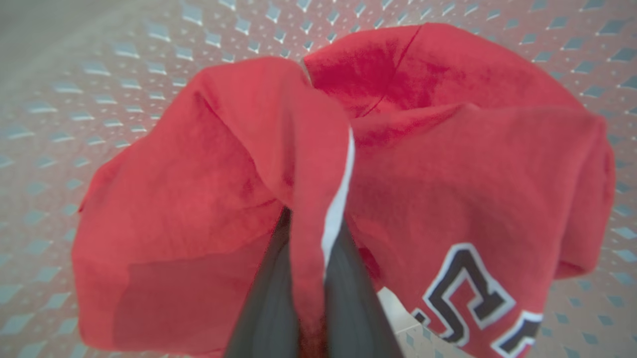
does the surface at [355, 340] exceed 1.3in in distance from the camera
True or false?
true
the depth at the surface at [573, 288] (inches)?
approximately 5.3in
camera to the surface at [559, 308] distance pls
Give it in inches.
approximately 5.4in
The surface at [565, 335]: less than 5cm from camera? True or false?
false
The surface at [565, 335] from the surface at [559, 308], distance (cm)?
approximately 1.6cm
